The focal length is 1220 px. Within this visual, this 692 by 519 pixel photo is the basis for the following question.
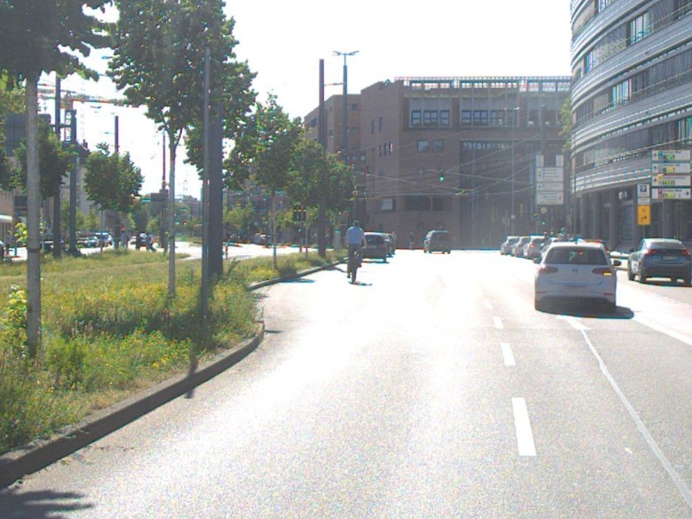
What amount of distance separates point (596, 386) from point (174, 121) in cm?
1218

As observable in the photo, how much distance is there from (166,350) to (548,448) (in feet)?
15.6

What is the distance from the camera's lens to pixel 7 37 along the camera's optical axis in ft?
34.9

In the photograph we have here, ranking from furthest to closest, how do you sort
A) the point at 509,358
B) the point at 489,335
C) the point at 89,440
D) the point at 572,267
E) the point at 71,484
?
1. the point at 572,267
2. the point at 489,335
3. the point at 509,358
4. the point at 89,440
5. the point at 71,484

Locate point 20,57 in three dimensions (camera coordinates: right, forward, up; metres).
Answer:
(-2.87, 10.74, 1.69)

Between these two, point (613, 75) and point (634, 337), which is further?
point (613, 75)

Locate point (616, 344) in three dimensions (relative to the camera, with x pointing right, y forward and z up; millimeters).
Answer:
(3839, 17349, -1149)

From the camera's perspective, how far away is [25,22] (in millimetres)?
10294

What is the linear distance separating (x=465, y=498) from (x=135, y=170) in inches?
2926

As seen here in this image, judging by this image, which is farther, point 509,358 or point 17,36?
point 509,358

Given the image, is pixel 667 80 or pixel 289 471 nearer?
pixel 289 471

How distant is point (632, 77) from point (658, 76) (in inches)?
203

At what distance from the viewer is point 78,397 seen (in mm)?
8724

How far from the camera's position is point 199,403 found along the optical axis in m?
10.3

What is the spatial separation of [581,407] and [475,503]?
405 centimetres

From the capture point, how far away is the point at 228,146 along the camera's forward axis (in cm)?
3430

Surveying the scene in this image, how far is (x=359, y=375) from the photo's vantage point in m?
12.8

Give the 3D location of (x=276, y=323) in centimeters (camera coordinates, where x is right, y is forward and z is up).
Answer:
(-113, 1962, -98)

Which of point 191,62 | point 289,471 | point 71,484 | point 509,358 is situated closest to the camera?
point 71,484

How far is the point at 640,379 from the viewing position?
13.1 m

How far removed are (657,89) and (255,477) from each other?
210 feet

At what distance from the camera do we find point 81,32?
10.7 metres

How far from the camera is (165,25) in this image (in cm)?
2162
